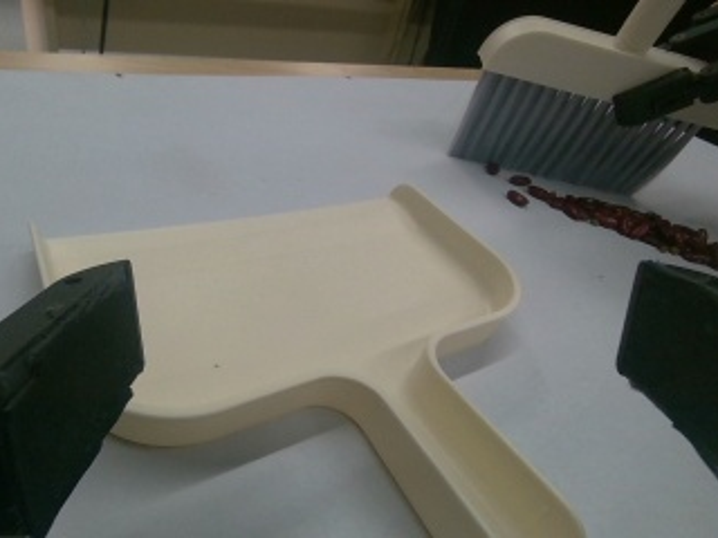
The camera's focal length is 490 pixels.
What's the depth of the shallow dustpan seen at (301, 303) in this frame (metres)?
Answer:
Roughly 0.187 metres from the viewpoint.
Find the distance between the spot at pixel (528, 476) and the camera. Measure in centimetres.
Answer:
Looks like 13.3 centimetres.
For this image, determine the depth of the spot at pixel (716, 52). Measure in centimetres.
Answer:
The spot at pixel (716, 52) sits about 31.2 centimetres away.
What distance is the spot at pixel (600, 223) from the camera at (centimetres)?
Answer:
Its depth is about 32.3 centimetres.
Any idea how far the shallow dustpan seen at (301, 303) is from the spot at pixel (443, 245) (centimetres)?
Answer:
That's roughly 8.2 centimetres.
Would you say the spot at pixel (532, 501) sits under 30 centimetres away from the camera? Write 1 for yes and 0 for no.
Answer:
1
